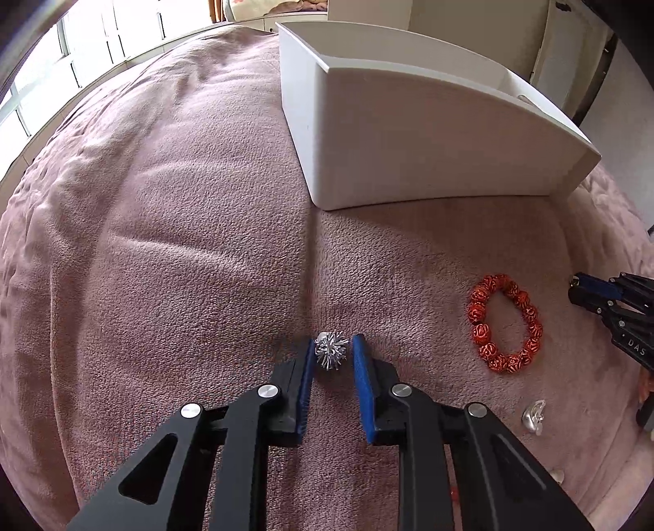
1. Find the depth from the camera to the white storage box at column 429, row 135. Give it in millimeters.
107 mm.
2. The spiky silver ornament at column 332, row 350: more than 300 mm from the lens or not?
No.
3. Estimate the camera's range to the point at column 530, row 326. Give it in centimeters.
13.9 cm.
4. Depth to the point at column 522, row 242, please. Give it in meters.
0.166 m.
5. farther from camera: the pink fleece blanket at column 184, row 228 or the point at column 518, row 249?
The point at column 518, row 249.
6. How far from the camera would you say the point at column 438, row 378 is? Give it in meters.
0.122 m.
